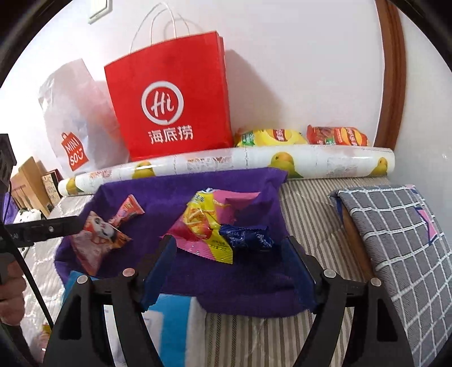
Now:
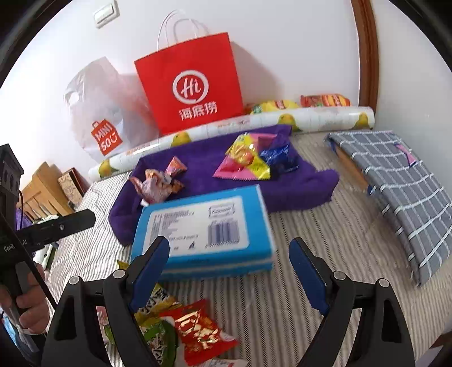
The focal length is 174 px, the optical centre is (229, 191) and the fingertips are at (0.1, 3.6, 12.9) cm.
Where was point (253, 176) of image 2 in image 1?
[211, 255]
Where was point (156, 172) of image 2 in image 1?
[93, 223]
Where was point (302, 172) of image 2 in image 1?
[275, 268]
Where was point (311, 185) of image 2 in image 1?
[279, 299]
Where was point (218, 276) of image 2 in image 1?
out of view
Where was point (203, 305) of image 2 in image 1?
out of view
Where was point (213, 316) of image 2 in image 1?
out of view
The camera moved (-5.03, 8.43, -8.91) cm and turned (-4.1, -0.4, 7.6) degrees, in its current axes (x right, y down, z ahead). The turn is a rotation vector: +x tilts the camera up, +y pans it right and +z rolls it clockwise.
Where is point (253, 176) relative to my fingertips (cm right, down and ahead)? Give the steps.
In image 1: (211, 255)
Lens distortion: small
Corrected for the turn = (211, 255) rotated by (4.1, 0.4, -7.6) degrees = (220, 243)
Shift in y = 243 - 176 = 67 px
Pixels from centre = 243 - 191 = 52 px
Depth = (focal length · move down - pixels from centre · move ahead) / shift = (174 · 8.43 - 52 · (-8.91)) / 67 = (1466.82 - (-463.32)) / 67 = 1930.14 / 67 = 28.8 cm
Right of the camera = (x - centre x) · depth / focal length = (253 - 229) · 28.8 / 174 = 4.0 cm
Down from the camera = (y - centre y) · depth / focal length = (176 - 191) · 28.8 / 174 = -2.5 cm
Offset = (right, down, depth) - fingertips = (4.0, -2.5, 28.8) - (0.1, 3.6, 12.9) = (3.9, -6.1, 15.9) cm
Between the fingers? no
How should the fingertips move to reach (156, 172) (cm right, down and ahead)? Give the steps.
In image 1: (93, 223)
Lens distortion: too large to triangulate
Estimated depth ≈ 26.7 cm
Right of the camera ≈ -12.0 cm
Down from the camera ≈ -3.1 cm
Offset = (right, down, depth) - fingertips = (-12.0, -3.1, 26.7) - (0.1, 3.6, 12.9) = (-12.1, -6.7, 13.8) cm
Between the fingers? no
